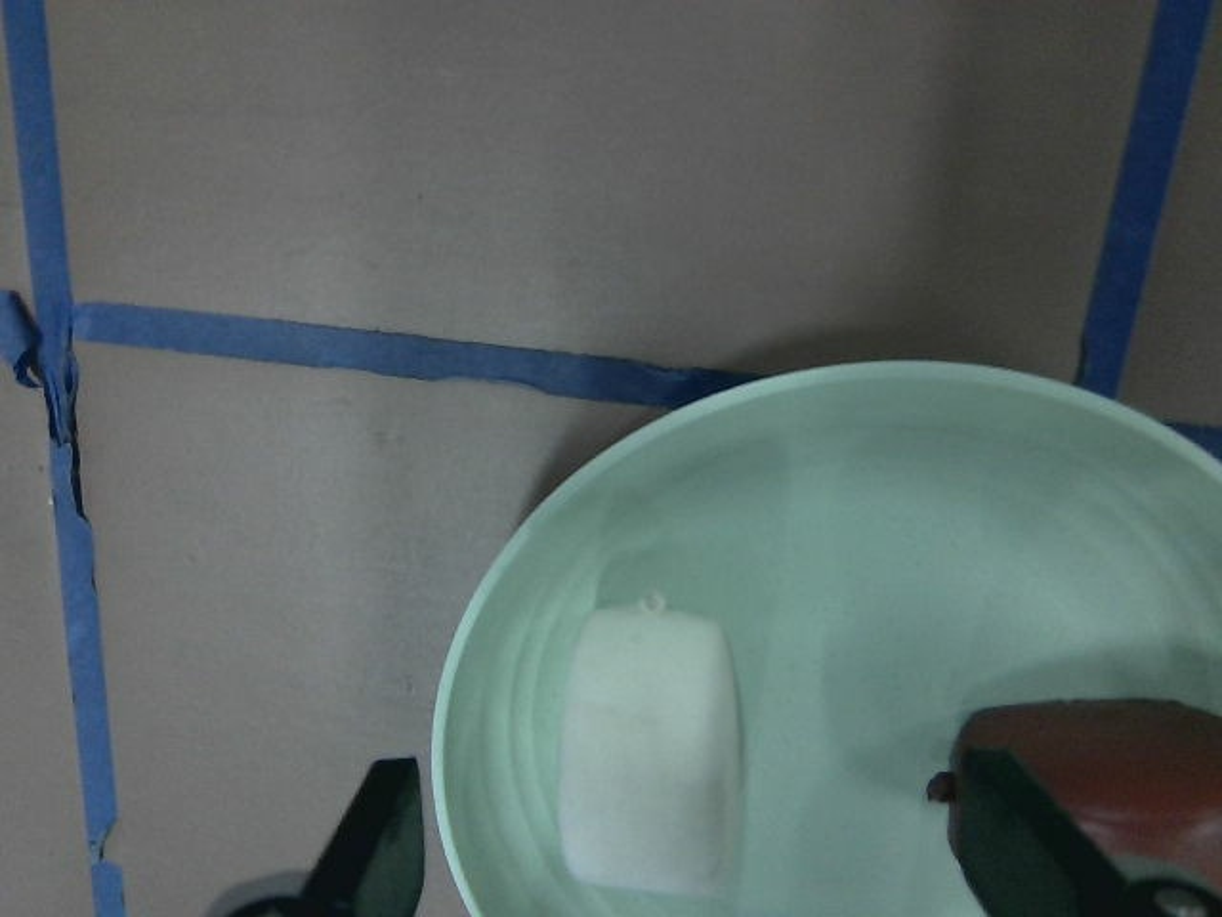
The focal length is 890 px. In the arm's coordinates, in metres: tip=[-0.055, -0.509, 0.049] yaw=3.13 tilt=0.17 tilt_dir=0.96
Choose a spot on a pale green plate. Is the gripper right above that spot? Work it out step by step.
Pale green plate: pixel (919, 543)
Where the gripper would land: (689, 671)
Error right in the image ≈ 0.051 m
Error up in the image ≈ 0.028 m
Image right, in the arm's axes = (cos(yaw), sin(yaw)) = (cos(3.13), sin(3.13)) = (-1.000, 0.012)
Image up, in the arm's axes = (-sin(yaw), cos(yaw)) = (-0.012, -1.000)
Move = error right × image right + error up × image up = 0.051 × (-1.000, 0.012) + 0.028 × (-0.012, -1.000) = (-0.051, -0.027) m
Goal = tip + move = (-0.055, -0.509) + (-0.051, -0.027) = (-0.106, -0.536) m
Length of the move = √((-0.051)² + (-0.027)²) = 0.058 m
Lined up (within 0.02 m)? 0.058 ≥ 0.02, so no
